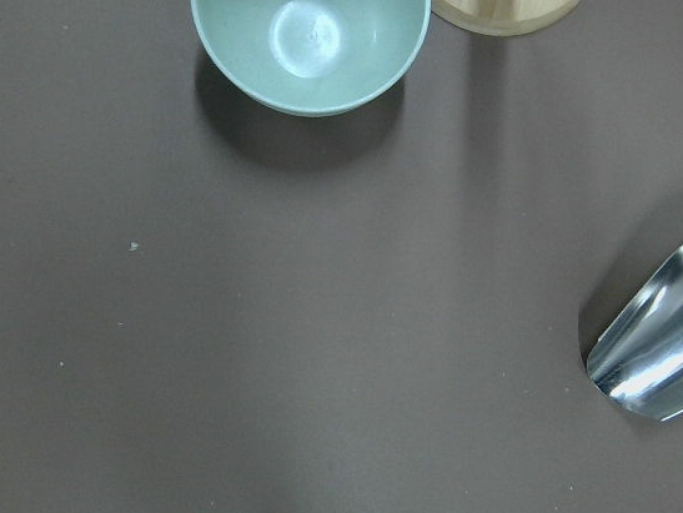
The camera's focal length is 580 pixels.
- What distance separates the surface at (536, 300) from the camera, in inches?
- 15.1in
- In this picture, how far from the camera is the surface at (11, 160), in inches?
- 14.2in
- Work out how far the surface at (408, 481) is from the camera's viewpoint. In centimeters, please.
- 37.0cm
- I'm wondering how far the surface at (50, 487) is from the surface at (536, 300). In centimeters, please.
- 32.8cm
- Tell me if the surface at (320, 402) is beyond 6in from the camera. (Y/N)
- Y
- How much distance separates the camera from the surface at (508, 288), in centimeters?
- 38.1cm
